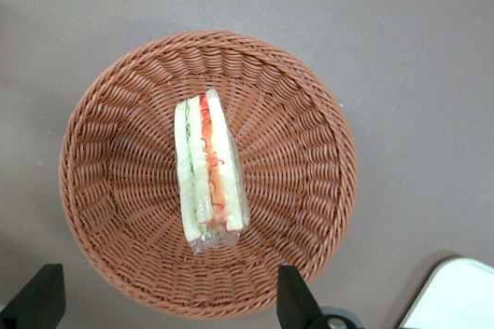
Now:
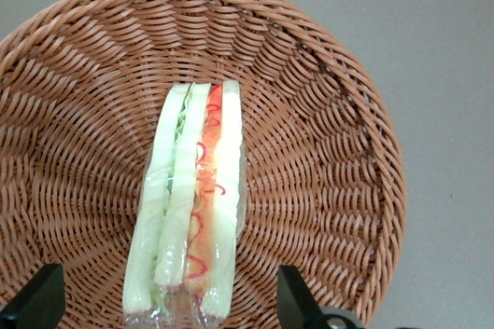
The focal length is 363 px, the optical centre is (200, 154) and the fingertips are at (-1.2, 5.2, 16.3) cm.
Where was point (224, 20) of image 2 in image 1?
[209, 53]
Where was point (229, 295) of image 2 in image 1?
[239, 217]
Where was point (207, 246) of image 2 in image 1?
[220, 195]
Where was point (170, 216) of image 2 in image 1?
[196, 186]
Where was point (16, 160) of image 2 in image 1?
[101, 165]
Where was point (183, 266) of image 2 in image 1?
[209, 209]
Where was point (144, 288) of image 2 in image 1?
[194, 226]
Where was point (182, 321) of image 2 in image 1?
[218, 237]
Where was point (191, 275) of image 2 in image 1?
[216, 212]
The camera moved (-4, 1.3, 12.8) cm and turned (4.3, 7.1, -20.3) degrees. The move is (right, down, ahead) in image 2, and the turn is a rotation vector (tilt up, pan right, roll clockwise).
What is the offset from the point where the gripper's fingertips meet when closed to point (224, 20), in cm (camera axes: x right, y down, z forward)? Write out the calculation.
Same point in image 1: (209, 53)
Lens distortion: small
With the camera's turn undone = (209, 53) rotated by (-4.3, -7.1, 20.3) degrees = (194, 83)
Shift in y = 83 - 20 = 63 px
Pixels from centre = 83 - 154 = -71 px
Depth = (focal length * move down - pixels from centre * move ahead) / shift = (363 * 1.3 - (-71) * 12.8) / 63 = (471.9 - (-908.8)) / 63 = 1380.7 / 63 = 21.9 cm
Right of the camera = (x - centre x) * depth / focal length = (224 - 200) * 21.9 / 363 = 1.4 cm
Down from the camera = (y - centre y) * depth / focal length = (20 - 154) * 21.9 / 363 = -8.1 cm
From the fingertips = (right, down, depth) - fingertips = (1.4, -8.1, 21.9) - (-1.2, 5.2, 16.3) = (2.6, -13.3, 5.6) cm
Between the fingers? no
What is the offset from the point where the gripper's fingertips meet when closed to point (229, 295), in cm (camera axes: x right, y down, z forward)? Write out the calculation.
Same point in image 1: (239, 217)
Lens distortion: small
With the camera's turn undone = (239, 217) rotated by (-4.3, -7.1, 20.3) degrees = (166, 247)
Shift in x = 166 - 229 = -63 px
Pixels from centre = 166 - 200 = -34 px
Depth = (focal length * move right - pixels from centre * move ahead) / shift = (363 * (-4) - (-34) * 12.8) / (-63) = (-1452 - (-435.2)) / (-63) = -1016.8 / (-63) = 16.1 cm
Right of the camera = (x - centre x) * depth / focal length = (229 - 200) * 16.1 / 363 = 1.3 cm
Down from the camera = (y - centre y) * depth / focal length = (295 - 154) * 16.1 / 363 = 6.3 cm
From the fingertips = (right, down, depth) - fingertips = (1.3, 6.3, 16.1) - (-1.2, 5.2, 16.3) = (2.5, 1.1, -0.2) cm
Between the fingers? maybe
